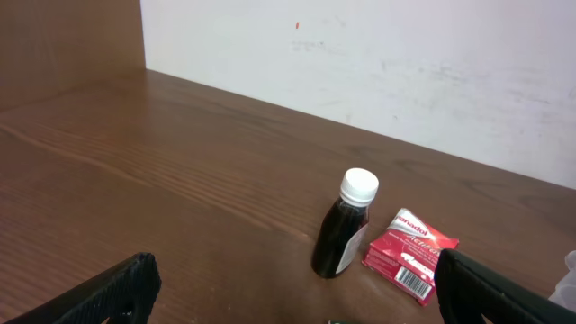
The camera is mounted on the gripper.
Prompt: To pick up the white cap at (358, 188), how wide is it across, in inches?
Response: 1.1 in

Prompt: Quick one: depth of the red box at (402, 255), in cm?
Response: 28.6 cm

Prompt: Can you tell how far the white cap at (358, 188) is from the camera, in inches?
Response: 9.4 in

